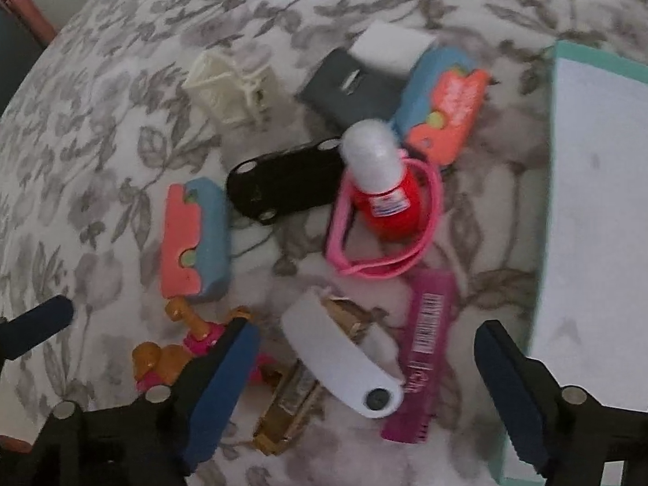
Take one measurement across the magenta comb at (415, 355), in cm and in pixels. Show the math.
Physical span: about 2.1 cm
Opposite edges: (398, 352), (445, 360)
Span in pixels = sqrt((445 - 398)^2 + (360 - 352)^2) = 48 px
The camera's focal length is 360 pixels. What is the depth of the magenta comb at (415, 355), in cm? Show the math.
Distance from the camera = focal length * physical span / span in pixels = 360 * 2.1 / 48 = 15.8 cm
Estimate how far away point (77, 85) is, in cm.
32.4
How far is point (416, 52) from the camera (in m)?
0.190
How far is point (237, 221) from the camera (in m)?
0.200
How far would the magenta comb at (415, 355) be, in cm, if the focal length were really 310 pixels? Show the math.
Distance from the camera = focal length * physical span / span in pixels = 310 * 2.1 / 48 = 13.6 cm
